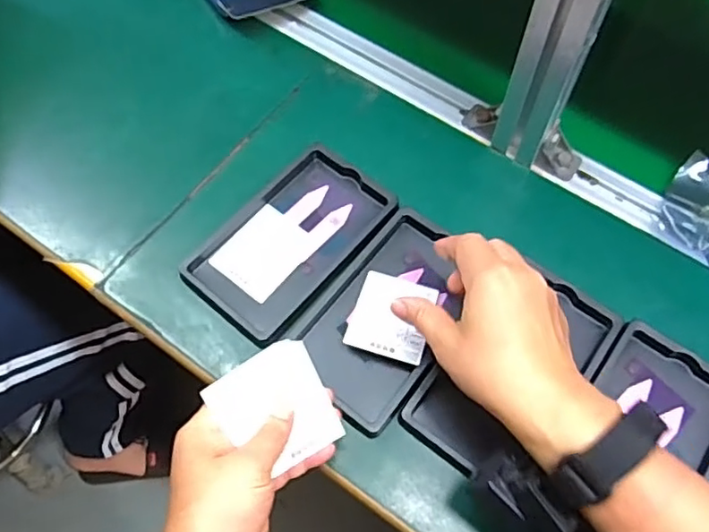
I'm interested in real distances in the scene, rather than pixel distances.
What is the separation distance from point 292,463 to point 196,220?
0.699ft

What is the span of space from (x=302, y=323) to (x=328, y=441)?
9.1 centimetres

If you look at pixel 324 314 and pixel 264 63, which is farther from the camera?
pixel 264 63

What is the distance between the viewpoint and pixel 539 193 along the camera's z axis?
51.1 cm

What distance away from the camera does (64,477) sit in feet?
3.456

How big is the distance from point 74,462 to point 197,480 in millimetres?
871

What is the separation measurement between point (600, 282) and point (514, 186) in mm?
105

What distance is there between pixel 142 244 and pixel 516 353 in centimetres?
30.3

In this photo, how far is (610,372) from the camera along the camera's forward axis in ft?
1.424

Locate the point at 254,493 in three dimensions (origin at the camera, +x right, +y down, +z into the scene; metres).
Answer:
(-0.054, 0.122, 0.326)

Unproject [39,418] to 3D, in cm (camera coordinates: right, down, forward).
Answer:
(-53.9, 26.1, 103.7)

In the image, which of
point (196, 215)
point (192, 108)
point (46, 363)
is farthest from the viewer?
point (46, 363)

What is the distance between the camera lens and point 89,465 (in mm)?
1075

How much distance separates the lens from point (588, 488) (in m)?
0.307

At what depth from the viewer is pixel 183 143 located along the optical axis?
1.728ft

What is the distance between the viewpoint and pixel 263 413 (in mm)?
373

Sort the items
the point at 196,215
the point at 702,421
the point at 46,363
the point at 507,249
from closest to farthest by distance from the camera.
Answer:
the point at 507,249, the point at 702,421, the point at 196,215, the point at 46,363

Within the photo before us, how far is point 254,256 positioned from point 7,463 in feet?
2.550

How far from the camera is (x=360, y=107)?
1.792ft

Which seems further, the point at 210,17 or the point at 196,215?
the point at 210,17

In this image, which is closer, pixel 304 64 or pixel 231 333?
pixel 231 333

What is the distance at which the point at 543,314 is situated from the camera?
0.346 metres

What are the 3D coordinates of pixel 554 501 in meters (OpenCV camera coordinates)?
(0.109, 0.128, 0.329)
